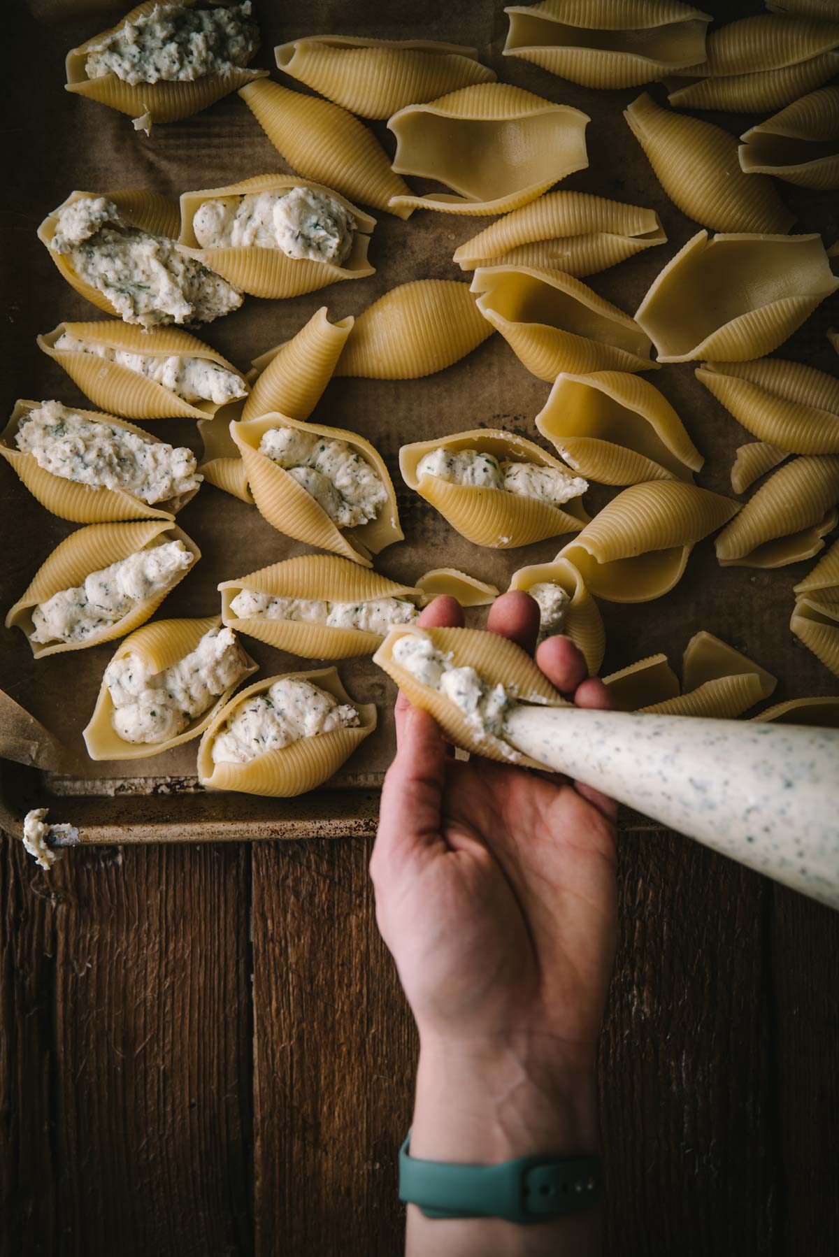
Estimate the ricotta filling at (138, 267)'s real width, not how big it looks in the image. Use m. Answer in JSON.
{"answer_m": 0.028}
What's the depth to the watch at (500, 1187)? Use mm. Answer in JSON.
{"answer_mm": 281}
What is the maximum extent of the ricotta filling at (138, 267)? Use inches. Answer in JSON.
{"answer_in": 2.4}
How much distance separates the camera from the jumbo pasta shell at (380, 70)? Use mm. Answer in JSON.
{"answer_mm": 349}
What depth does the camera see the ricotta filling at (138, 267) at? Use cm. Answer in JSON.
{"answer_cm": 36.1}
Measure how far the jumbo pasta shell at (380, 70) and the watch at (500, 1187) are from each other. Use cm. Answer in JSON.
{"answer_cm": 32.4}
